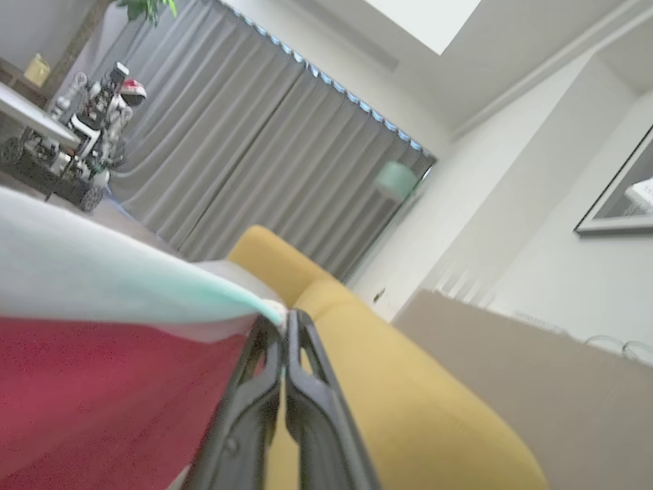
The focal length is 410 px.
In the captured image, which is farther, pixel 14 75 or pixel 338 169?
pixel 338 169

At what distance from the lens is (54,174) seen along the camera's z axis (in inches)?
100.71

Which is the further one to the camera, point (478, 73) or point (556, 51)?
point (478, 73)

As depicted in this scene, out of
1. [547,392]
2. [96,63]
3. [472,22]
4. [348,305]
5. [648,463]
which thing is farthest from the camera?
[96,63]

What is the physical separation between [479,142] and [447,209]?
782 millimetres

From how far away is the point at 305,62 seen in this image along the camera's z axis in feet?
12.718

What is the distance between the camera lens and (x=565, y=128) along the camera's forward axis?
6.553ft

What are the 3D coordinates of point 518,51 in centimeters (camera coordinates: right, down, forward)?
(111.8, -113.2, 266.5)

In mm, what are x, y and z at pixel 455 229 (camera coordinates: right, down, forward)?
(598, -68, 2028)

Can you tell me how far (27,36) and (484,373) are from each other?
3.506 meters

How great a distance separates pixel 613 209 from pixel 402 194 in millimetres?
1974

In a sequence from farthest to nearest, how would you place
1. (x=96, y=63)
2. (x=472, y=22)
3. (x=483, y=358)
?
(x=96, y=63)
(x=472, y=22)
(x=483, y=358)

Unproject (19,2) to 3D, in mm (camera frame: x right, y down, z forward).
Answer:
(-1995, -1590, 2567)

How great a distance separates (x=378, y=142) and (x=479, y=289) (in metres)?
2.360

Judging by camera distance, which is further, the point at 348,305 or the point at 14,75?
the point at 14,75

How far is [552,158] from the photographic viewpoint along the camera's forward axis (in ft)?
6.524

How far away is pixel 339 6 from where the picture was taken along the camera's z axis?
3414 mm

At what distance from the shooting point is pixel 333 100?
3.932 m

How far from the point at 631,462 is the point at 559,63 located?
2.311 meters

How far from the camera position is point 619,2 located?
1.998 meters

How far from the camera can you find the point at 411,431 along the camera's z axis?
561mm

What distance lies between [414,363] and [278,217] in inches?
126.28

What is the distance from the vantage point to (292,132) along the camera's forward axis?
3.899 m
